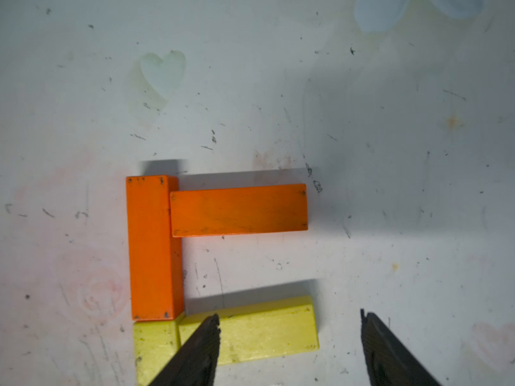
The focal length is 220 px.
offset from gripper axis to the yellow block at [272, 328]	1 centimeter to the left; 5 centimeters down.
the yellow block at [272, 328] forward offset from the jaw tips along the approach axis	3 centimeters.
